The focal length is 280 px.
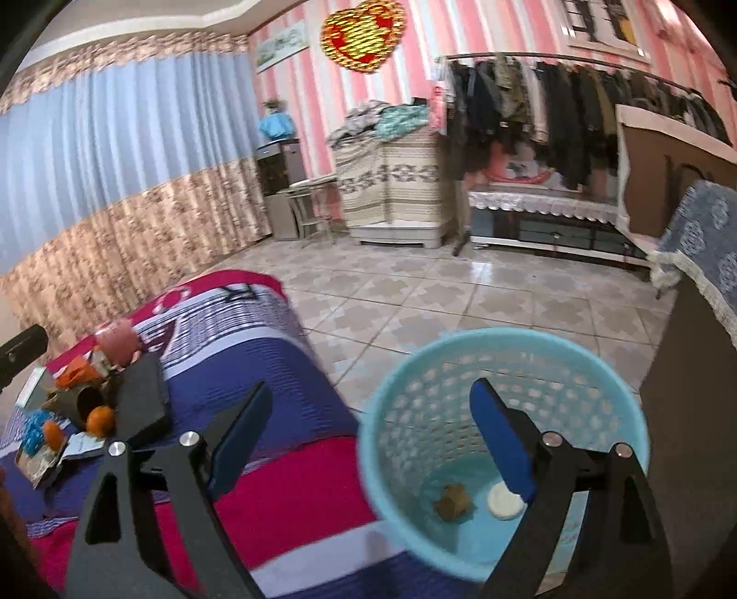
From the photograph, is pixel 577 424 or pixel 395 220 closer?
pixel 577 424

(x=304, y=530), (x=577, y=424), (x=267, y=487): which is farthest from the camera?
(x=577, y=424)

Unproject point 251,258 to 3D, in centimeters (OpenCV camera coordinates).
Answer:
(-109.6, -40.9, 246.5)

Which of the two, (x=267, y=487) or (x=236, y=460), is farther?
(x=267, y=487)

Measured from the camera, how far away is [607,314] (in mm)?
988

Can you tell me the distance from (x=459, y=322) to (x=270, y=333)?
0.953 meters

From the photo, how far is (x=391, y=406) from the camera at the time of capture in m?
0.245

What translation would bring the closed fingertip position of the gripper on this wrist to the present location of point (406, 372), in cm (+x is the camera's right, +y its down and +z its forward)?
(3.4, 3.0, 13.6)

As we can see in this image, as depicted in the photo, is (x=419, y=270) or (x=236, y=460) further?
(x=419, y=270)

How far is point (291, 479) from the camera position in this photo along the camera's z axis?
0.171m

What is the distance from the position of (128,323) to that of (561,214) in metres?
1.992

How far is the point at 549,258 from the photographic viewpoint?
157.3 cm

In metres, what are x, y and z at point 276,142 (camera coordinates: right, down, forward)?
(-0.898, -1.541, 2.311)

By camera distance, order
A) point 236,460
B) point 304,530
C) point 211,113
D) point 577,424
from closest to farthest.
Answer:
point 236,460, point 304,530, point 577,424, point 211,113

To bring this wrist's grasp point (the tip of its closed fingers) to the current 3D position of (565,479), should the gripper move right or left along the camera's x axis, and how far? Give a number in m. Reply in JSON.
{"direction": "right", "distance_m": 0.050}

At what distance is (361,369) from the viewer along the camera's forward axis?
1.005 m

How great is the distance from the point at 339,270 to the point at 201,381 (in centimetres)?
160.5

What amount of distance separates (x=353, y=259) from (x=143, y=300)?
6.280ft

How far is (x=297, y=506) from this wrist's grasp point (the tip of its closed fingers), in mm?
115

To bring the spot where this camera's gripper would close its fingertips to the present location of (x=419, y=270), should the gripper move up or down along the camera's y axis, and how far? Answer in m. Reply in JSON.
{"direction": "up", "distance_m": 0.230}

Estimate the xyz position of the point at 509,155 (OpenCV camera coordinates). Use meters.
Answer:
(1.005, -1.057, 1.671)

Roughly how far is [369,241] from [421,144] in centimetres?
84.6

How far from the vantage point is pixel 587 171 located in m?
1.150

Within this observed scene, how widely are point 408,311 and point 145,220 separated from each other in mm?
2312

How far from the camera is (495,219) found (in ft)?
5.533

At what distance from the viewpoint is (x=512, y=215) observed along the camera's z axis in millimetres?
1605

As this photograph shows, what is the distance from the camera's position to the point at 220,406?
240 millimetres
